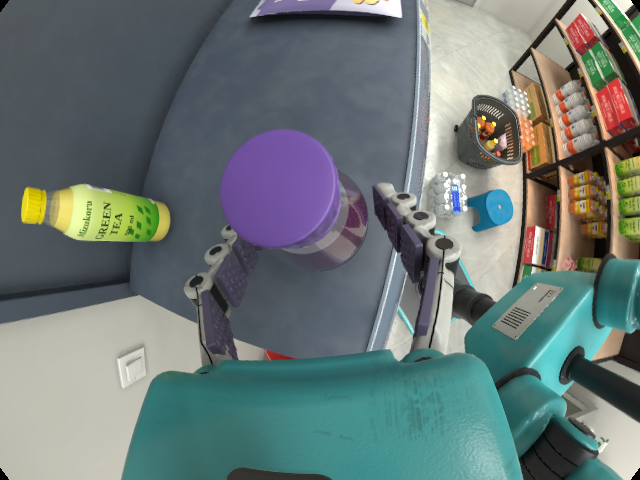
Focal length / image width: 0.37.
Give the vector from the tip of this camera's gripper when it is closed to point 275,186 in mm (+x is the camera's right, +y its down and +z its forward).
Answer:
(-10, 0, -91)

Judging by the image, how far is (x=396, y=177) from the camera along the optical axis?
26.9cm

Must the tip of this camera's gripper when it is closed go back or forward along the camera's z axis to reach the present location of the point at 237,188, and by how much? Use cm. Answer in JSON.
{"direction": "back", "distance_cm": 8.9}

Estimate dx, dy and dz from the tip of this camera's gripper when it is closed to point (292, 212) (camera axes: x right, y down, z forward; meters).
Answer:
(-0.006, 0.007, -0.091)

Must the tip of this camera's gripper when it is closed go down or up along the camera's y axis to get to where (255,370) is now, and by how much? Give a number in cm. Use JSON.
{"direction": "down", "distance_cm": 4.4}

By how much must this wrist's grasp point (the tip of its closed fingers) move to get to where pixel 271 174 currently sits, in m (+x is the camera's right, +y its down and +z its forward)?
(-0.011, -0.003, -0.090)

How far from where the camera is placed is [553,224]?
1147 millimetres

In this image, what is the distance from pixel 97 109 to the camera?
18.9 centimetres

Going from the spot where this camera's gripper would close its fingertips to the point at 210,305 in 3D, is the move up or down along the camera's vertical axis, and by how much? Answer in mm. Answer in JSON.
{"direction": "down", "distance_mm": 40}

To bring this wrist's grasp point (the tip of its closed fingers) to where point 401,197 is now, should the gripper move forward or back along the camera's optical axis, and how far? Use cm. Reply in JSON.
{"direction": "back", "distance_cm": 2.5}

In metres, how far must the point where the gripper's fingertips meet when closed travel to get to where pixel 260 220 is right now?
0.092

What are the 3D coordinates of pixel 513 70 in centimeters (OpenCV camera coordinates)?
(181.5, -159.0, 126.9)

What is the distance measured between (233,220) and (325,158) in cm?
2.9

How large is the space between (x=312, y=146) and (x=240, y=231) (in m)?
0.029

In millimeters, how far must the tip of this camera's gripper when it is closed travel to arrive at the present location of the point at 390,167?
166

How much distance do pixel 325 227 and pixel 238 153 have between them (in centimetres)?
3.3

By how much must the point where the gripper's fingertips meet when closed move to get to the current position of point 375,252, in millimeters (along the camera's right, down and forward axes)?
(66, 28, 121)

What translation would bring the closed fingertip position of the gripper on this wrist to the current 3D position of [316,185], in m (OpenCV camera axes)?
(0.000, 0.000, -0.092)

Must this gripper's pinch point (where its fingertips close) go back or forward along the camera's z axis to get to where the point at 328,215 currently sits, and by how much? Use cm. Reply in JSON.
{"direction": "back", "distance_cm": 9.1}

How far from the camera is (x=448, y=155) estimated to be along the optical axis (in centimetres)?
142.9
